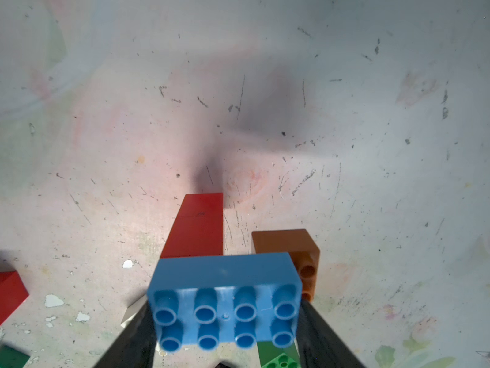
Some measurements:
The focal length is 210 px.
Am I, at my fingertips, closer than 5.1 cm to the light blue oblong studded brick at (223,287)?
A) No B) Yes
B
